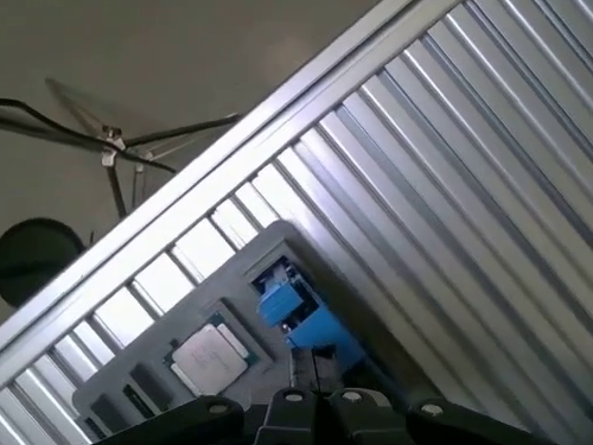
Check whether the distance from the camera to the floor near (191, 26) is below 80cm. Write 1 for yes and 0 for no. 0
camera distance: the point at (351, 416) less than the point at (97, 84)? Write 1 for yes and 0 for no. 1
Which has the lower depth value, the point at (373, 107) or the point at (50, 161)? The point at (373, 107).
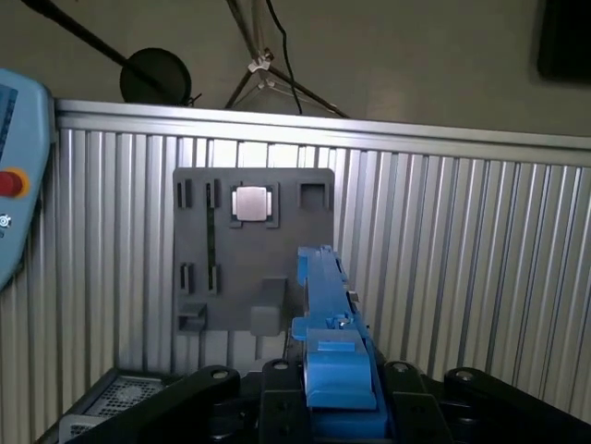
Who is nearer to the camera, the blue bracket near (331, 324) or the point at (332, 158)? The blue bracket near (331, 324).
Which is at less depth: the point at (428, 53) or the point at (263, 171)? The point at (263, 171).
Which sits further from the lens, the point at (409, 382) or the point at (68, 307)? The point at (68, 307).
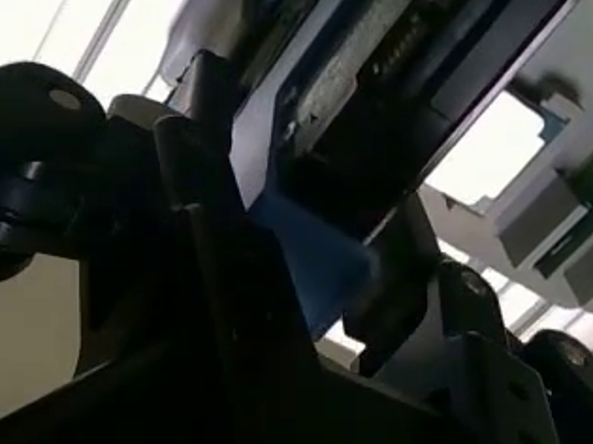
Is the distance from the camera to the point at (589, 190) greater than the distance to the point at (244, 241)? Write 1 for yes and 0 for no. 1
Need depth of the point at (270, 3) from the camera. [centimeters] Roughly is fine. Around 23cm.
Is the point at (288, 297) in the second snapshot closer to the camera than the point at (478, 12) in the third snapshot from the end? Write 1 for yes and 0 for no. 0
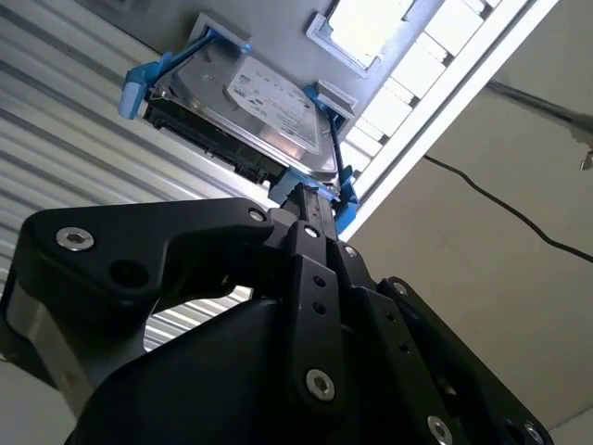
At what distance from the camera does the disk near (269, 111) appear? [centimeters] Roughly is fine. Around 21cm.
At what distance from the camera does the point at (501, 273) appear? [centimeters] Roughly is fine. Around 149cm.
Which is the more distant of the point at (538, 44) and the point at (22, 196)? The point at (538, 44).
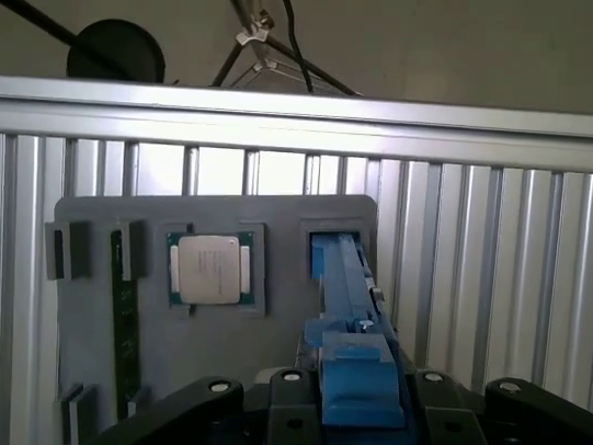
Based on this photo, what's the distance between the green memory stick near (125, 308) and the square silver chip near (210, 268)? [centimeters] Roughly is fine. Around 6cm.
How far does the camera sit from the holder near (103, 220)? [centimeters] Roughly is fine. Around 26cm.
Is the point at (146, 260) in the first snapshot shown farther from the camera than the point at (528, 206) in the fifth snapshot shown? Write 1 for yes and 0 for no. 1
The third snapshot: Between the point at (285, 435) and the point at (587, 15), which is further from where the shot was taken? The point at (587, 15).
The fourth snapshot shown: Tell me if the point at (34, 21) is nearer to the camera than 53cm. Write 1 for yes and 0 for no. 1
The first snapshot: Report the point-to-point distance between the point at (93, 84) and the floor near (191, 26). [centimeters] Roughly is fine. Around 28cm.
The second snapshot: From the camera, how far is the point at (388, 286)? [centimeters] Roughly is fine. Around 49cm.
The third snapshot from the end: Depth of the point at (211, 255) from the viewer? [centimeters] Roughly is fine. Around 9cm.
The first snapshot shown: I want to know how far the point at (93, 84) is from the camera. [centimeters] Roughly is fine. Around 113cm.
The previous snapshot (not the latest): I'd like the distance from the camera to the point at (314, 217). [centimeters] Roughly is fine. Around 14cm.
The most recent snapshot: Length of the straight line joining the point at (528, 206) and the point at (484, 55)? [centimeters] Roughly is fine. Around 94cm.
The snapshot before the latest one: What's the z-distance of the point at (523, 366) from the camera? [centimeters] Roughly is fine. Around 185cm.
